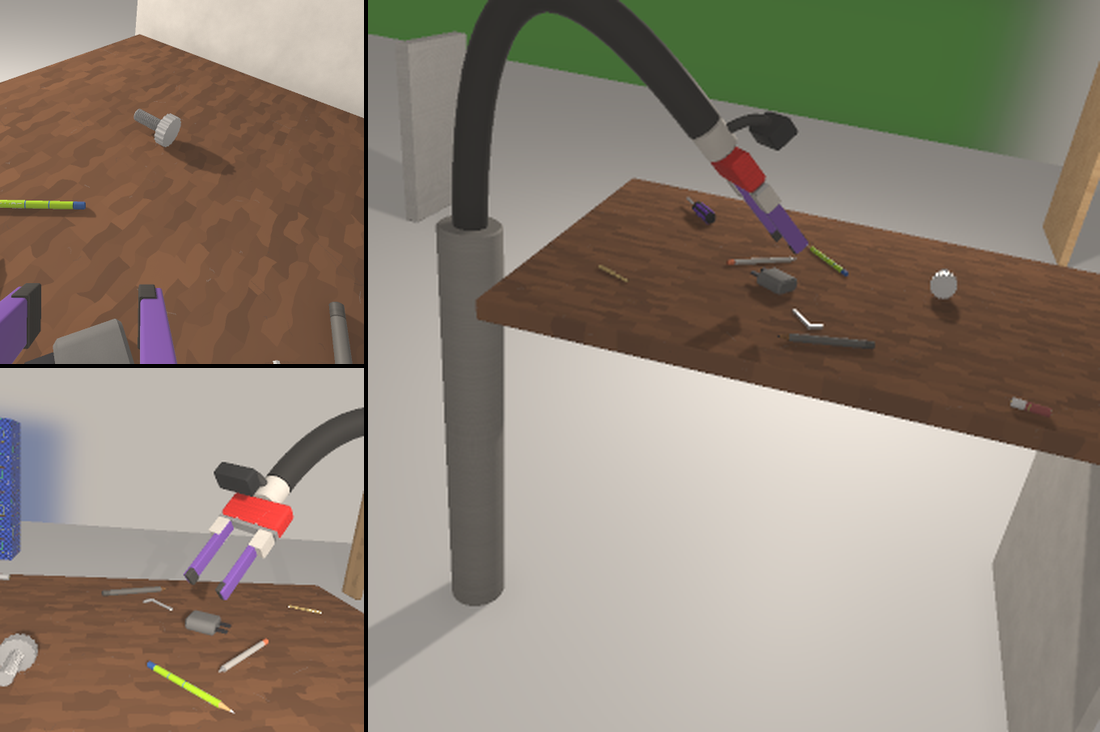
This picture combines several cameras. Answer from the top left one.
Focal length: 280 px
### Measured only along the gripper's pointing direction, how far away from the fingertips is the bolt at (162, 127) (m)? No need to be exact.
0.18 m.

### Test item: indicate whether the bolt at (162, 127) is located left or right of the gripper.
Right.

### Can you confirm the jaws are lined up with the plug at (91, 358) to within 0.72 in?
No.

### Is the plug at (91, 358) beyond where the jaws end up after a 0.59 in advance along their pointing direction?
Yes.

